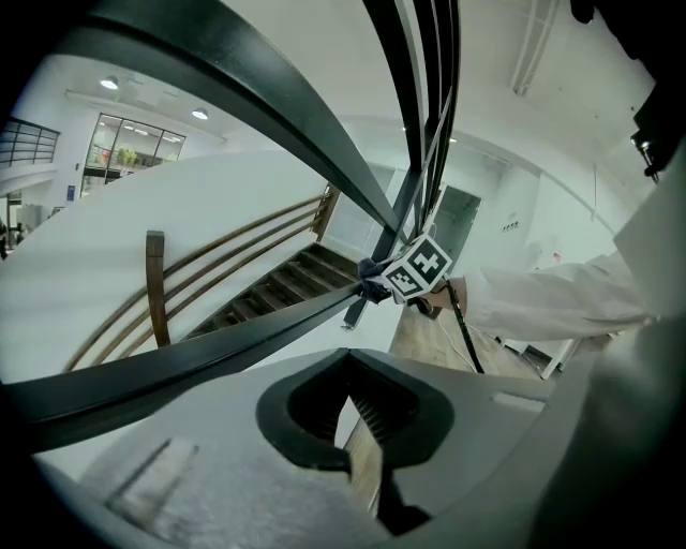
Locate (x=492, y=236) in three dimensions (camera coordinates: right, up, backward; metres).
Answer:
(3.201, 0.729, -2.823)

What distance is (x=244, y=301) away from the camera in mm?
1608

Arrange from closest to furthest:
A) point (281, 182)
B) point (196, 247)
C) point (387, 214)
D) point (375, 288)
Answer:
point (387, 214), point (375, 288), point (196, 247), point (281, 182)

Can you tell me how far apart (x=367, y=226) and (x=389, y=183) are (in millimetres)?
1243

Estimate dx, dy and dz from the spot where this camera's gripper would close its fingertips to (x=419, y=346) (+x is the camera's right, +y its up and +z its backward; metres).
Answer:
(0.389, -0.370, -0.685)

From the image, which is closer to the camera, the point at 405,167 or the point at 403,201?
the point at 403,201

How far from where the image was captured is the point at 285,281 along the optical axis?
182.9cm

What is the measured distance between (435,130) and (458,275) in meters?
3.77

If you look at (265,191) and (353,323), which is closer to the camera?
(353,323)

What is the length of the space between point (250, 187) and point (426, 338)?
1.88 metres

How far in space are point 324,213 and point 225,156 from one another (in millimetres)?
1527

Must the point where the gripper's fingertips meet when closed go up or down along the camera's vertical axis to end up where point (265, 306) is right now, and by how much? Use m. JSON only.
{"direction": "down", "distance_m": 0.334}

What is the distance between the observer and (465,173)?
2.89m

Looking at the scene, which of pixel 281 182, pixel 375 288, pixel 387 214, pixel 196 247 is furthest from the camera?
pixel 281 182

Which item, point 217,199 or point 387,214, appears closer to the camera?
point 387,214

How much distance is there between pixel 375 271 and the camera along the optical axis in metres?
0.38

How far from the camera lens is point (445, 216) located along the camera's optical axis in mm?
3468

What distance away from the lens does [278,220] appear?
1744 millimetres

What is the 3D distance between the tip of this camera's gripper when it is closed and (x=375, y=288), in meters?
0.31

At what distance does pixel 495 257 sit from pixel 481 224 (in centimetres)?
79.8

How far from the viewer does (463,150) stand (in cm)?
272.3

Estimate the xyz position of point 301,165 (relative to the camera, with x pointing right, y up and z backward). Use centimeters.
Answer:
(-53.0, 122.1, -167.8)

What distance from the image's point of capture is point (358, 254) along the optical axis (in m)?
4.19

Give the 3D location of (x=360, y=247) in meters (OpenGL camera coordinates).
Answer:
(0.357, 0.581, -4.153)

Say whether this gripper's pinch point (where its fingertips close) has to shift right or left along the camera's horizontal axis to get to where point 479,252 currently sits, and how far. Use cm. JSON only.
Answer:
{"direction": "right", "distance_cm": 292.7}

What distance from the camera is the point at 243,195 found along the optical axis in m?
1.28

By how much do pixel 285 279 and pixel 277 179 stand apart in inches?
44.30
